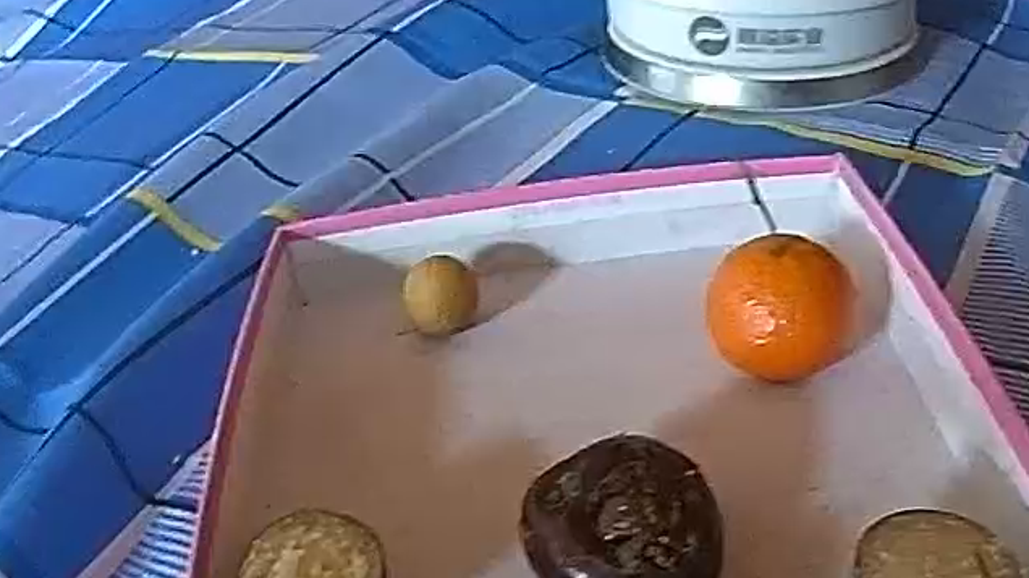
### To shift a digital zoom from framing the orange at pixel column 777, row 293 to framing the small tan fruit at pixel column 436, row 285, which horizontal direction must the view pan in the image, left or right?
left

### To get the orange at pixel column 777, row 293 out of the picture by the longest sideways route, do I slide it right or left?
left

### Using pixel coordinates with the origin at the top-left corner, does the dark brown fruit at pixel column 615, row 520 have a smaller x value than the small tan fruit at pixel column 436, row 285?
no

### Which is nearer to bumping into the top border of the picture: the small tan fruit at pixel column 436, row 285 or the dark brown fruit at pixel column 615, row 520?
the small tan fruit

